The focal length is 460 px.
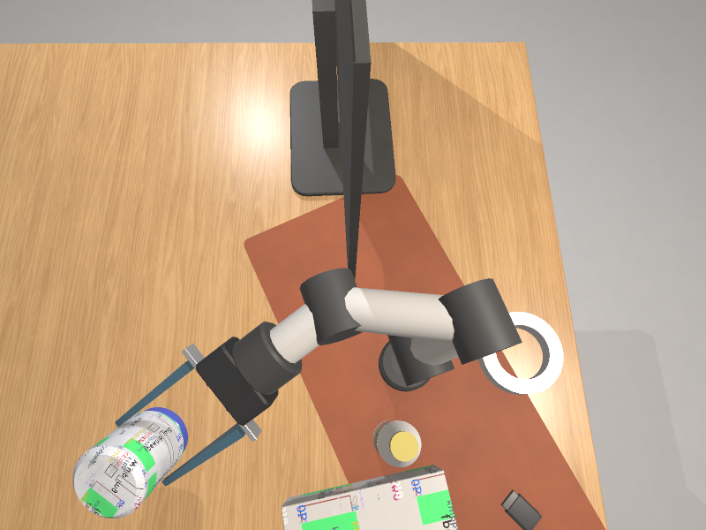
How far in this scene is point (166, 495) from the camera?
603 millimetres

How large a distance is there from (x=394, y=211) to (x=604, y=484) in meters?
1.28

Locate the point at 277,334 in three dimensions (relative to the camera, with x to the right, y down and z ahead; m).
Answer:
(-0.077, 0.071, 0.470)

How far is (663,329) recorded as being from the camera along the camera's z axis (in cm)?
160.3

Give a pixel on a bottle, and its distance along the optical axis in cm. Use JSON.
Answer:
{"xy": [397, 442], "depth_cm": 48.8}

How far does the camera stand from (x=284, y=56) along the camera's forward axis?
0.83 meters

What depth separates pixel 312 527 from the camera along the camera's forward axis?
0.53m

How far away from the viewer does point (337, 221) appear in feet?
2.39

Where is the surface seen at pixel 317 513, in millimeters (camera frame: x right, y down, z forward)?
(-42, 291, 538)

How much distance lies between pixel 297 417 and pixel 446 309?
0.32 metres

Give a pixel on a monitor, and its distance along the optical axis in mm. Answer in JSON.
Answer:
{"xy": [305, 126], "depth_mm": 770}

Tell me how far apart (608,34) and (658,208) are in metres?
0.83

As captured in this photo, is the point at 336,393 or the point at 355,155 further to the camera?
the point at 336,393

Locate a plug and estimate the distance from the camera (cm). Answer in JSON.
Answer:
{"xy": [521, 511], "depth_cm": 59.3}

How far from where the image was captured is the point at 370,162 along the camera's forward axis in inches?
29.53

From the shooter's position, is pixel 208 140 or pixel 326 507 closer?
pixel 326 507

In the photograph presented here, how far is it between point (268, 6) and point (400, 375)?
195.7 cm

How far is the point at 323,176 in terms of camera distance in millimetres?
741

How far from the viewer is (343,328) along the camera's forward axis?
0.44 meters
